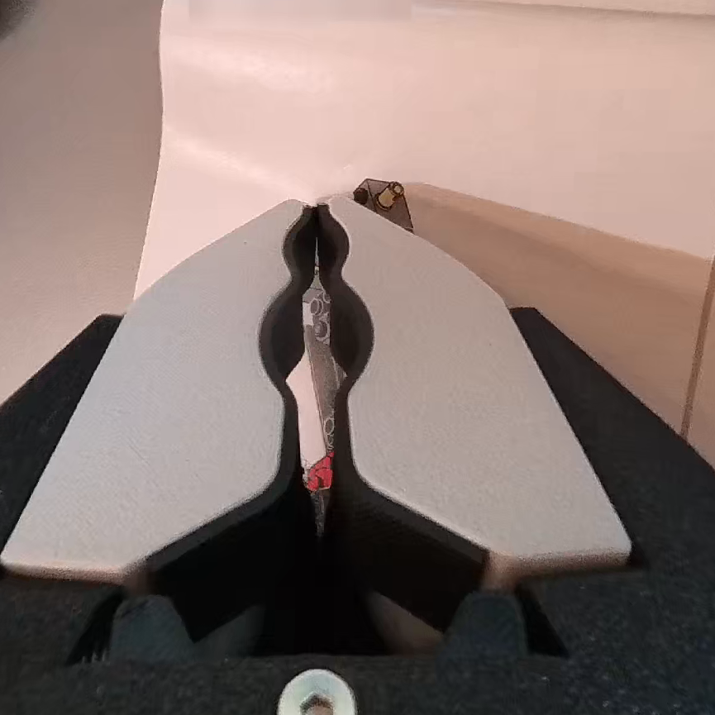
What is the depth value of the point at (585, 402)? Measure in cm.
~8.5 cm
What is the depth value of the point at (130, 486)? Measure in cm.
~7.4 cm
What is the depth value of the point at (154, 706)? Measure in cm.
~5.5 cm
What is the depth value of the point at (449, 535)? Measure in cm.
~7.1 cm
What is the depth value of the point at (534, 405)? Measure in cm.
~8.4 cm
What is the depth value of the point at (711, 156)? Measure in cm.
~12.4 cm
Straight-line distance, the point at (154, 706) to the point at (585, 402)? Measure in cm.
~5.7 cm
